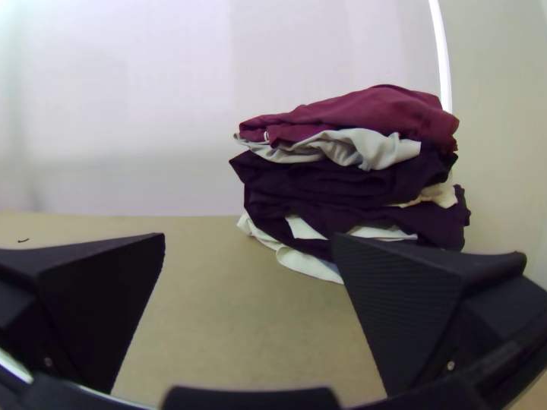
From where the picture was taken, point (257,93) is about 58.1 centimetres away.
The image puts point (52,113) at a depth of 54.5 centimetres.
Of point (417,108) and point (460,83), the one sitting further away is point (460,83).
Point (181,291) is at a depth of 31.2 centimetres.
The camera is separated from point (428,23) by 51.9 centimetres.
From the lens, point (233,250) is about 41.8 centimetres away.
